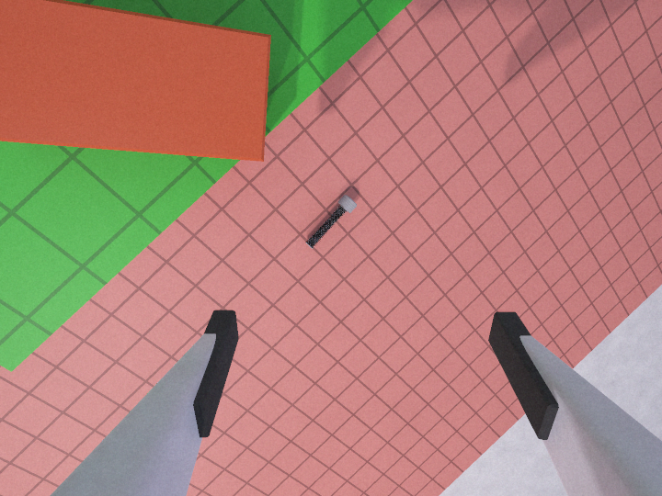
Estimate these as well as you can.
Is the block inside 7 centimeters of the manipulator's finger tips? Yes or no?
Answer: no
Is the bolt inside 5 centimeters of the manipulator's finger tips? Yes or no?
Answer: no
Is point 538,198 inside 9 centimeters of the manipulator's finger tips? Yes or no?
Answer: no
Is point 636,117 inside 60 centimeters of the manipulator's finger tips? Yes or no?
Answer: yes
